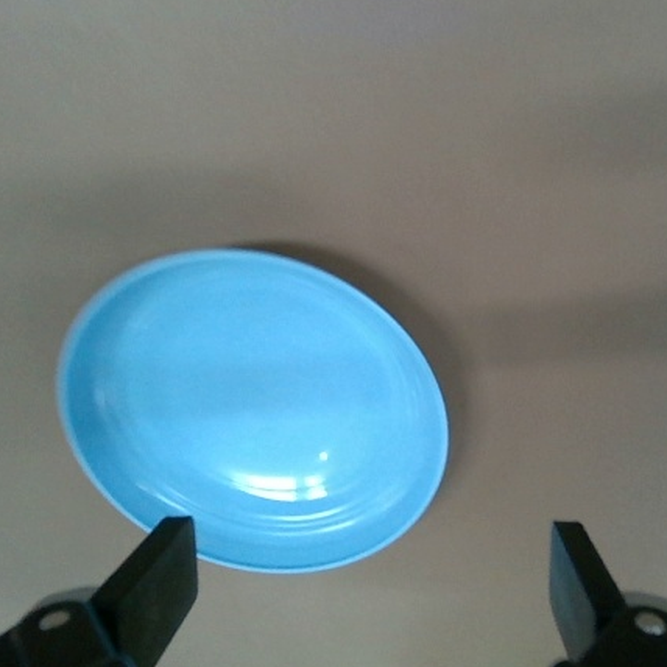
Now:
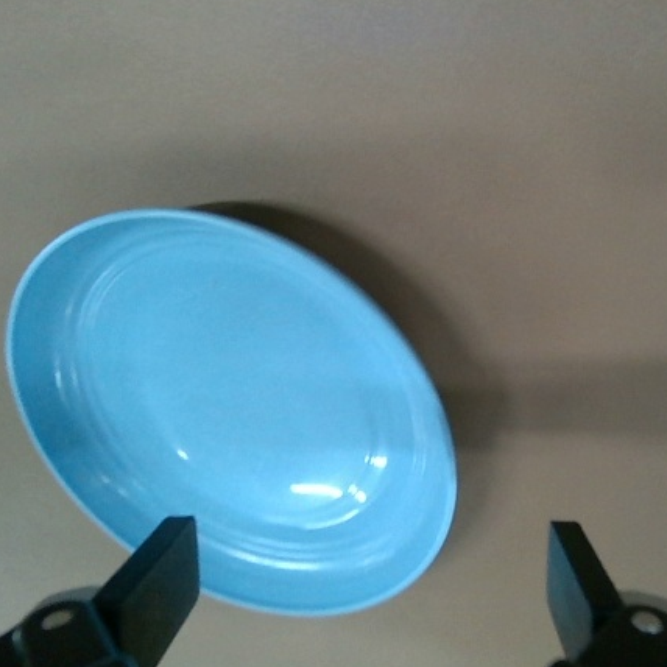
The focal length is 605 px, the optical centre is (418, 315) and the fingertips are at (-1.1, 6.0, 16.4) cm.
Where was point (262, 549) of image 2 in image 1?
[269, 523]
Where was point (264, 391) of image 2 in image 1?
[275, 387]
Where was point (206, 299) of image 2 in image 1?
[216, 313]
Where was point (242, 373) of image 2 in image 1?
[256, 373]
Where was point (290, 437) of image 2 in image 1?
[295, 422]
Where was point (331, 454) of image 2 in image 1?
[332, 434]
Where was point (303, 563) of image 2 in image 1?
[306, 530]
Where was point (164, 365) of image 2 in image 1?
[183, 372]
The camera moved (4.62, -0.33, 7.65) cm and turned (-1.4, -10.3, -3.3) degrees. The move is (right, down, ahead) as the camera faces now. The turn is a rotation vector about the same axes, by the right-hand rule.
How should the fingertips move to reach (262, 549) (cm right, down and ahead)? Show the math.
Match in image 1: (269, 523)
Lens distortion: small
Without the rotation = (269, 523) rotated by (1.4, 10.3, 3.3) degrees = (371, 495)
Disparity in x = 371 - 262 = 109 px
Pixels from centre = 371 - 418 = -47 px
Depth = (focal length * move right - pixels from centre * move ahead) / disparity = (605 * 4.62 - (-47) * 7.65) / 109 = (2795.1 - (-359.55)) / 109 = 3154.65 / 109 = 28.9 cm
Right of the camera = (x - centre x) * depth / focal length = (262 - 418) * 28.9 / 605 = -7.5 cm
Down from the camera = (y - centre y) * depth / focal length = (549 - 315) * 28.9 / 605 = 11.2 cm
Offset = (right, down, depth) - fingertips = (-7.5, 11.2, 28.9) - (-1.1, 6.0, 16.4) = (-6.4, 5.2, 12.5) cm
Between the fingers? no
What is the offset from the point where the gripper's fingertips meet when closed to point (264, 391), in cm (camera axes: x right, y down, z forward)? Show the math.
Match in image 1: (275, 387)
Lens distortion: small
Without the rotation = (275, 387) rotated by (1.4, 10.3, 3.3) degrees = (383, 365)
Disparity in x = 383 - 264 = 119 px
Pixels from centre = 383 - 418 = -35 px
Depth = (focal length * move right - pixels from centre * move ahead) / disparity = (605 * 4.62 - (-35) * 7.65) / 119 = (2795.1 - (-267.75)) / 119 = 3062.85 / 119 = 25.7 cm
Right of the camera = (x - centre x) * depth / focal length = (264 - 418) * 25.7 / 605 = -6.5 cm
Down from the camera = (y - centre y) * depth / focal length = (391 - 315) * 25.7 / 605 = 3.2 cm
Offset = (right, down, depth) - fingertips = (-6.5, 3.2, 25.7) - (-1.1, 6.0, 16.4) = (-5.4, -2.8, 9.3) cm
Between the fingers? no
